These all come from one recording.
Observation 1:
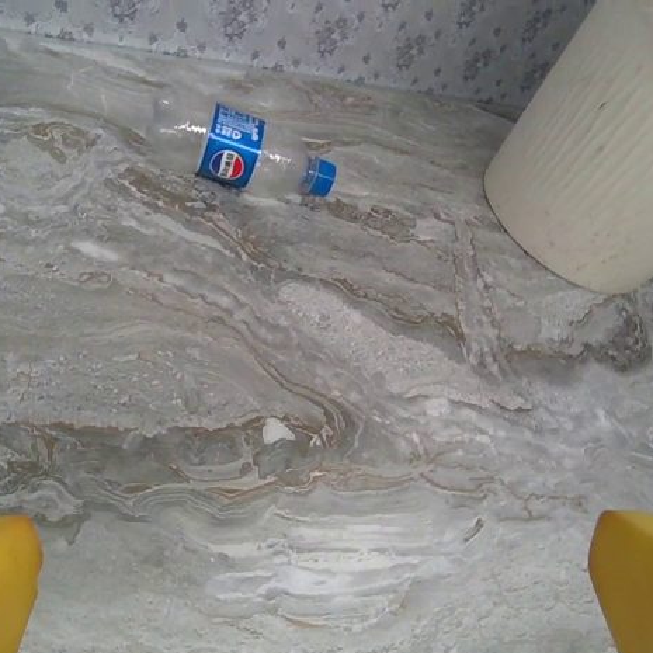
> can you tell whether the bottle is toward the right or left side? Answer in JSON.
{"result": "left"}
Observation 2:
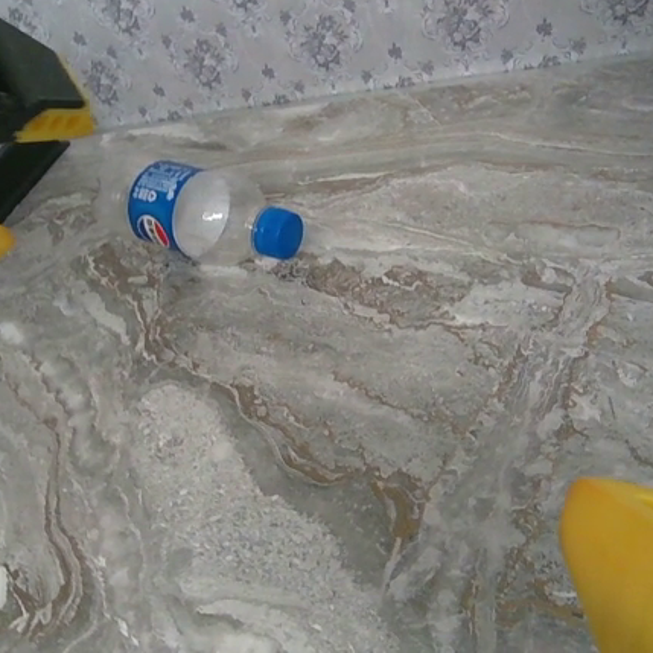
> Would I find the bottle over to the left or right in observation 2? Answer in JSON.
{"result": "left"}
